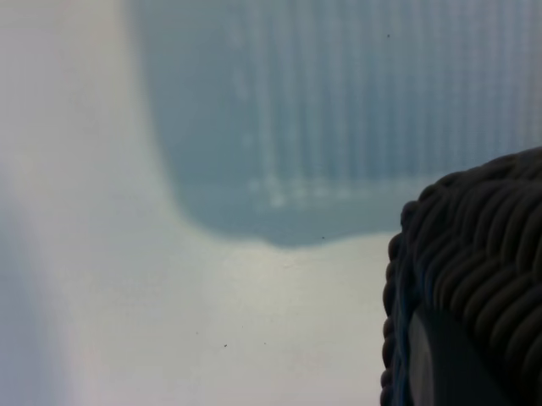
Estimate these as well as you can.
What's the 3D distance point (97,122) to point (155,118)? A rough figure will do.
2 cm

Guess how far point (284,34) is from the lens. A rough figure will do.
14 cm

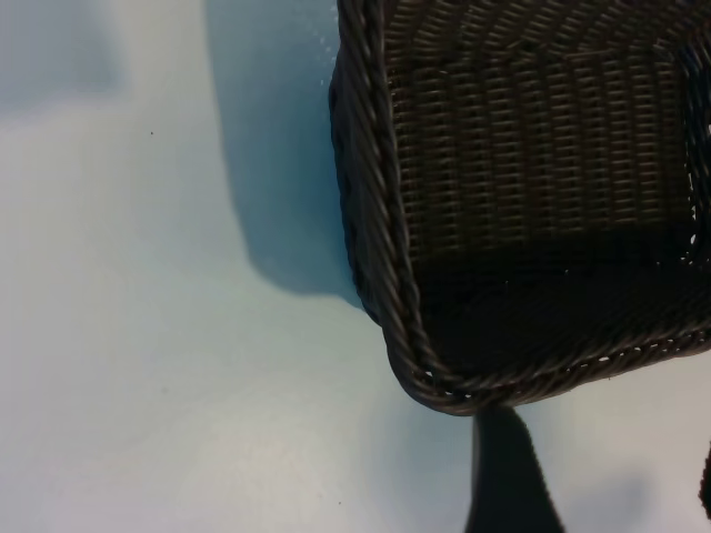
What's the 3D distance point (291,81) to point (482,378)? A rough figure will do.
11 cm

Guess how far point (668,30) is from the lens. A rough figure will do.
22 cm

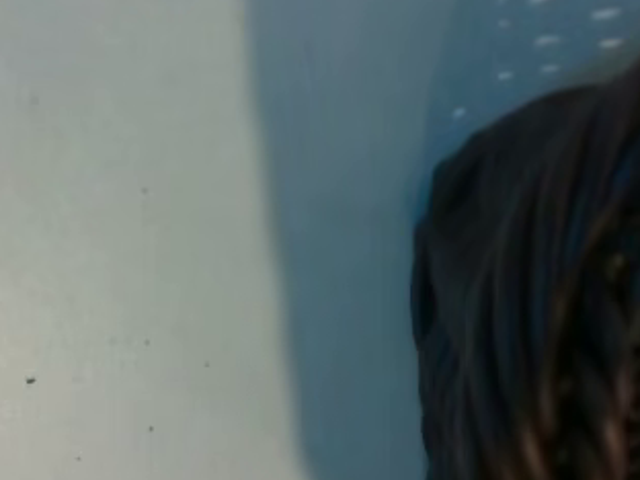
Guess how far point (62,74) is from the lens. A rough figure will do.
18 cm

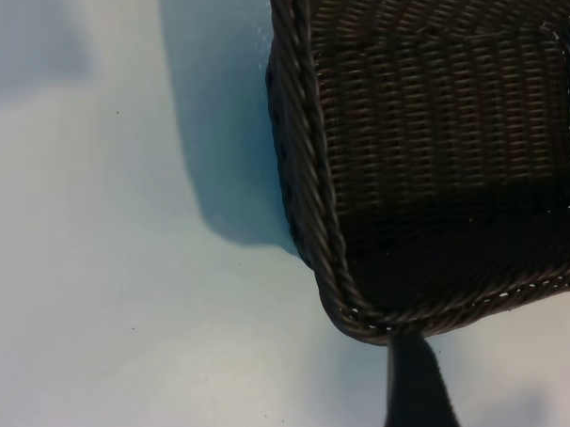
Guess how far point (465,140) is from the lens. A rough figure will do.
21 cm

